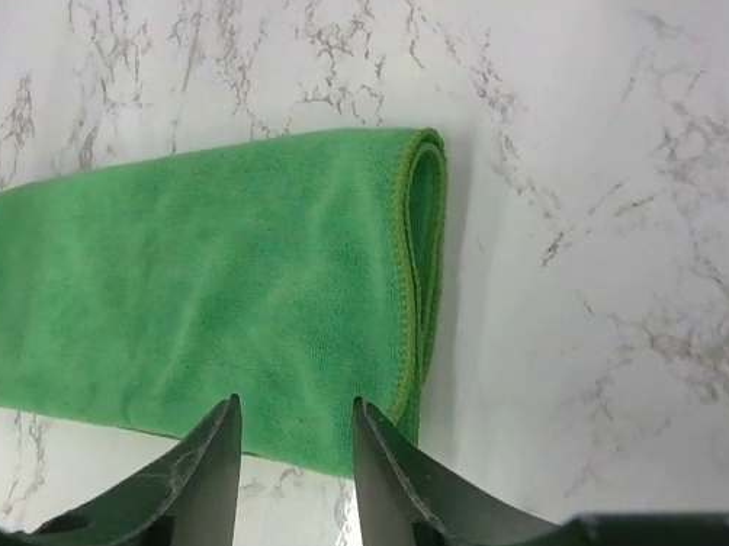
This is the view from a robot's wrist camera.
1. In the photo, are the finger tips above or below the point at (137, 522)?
above
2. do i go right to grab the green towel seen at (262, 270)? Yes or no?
no
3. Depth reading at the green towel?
25.2 centimetres
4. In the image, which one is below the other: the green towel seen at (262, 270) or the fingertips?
the fingertips
